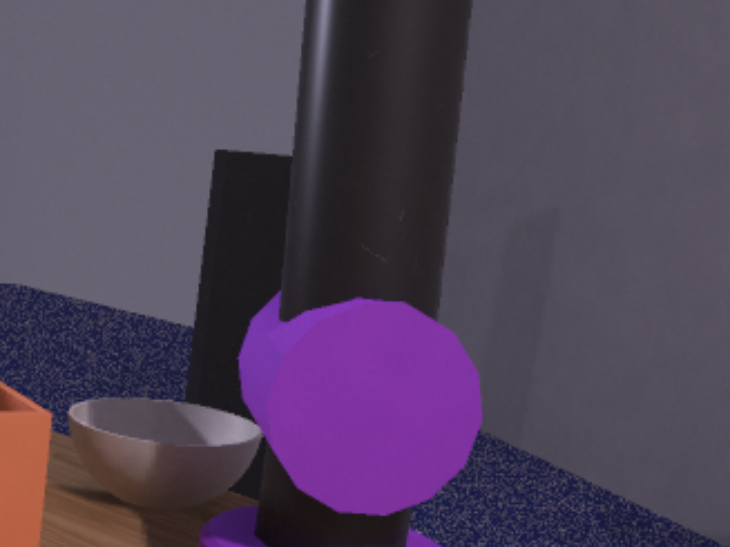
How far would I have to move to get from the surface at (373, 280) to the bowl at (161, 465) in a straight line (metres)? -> about 0.219 m
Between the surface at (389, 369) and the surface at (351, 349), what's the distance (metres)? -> about 0.020 m
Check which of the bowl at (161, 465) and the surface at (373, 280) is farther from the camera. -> the bowl at (161, 465)
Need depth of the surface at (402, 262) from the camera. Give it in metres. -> about 0.639 m
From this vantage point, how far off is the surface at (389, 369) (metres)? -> about 0.625 m
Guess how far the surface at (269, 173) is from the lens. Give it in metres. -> about 2.805 m
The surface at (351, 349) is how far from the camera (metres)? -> about 0.620 m
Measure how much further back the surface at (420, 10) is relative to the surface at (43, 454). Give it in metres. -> about 0.113 m
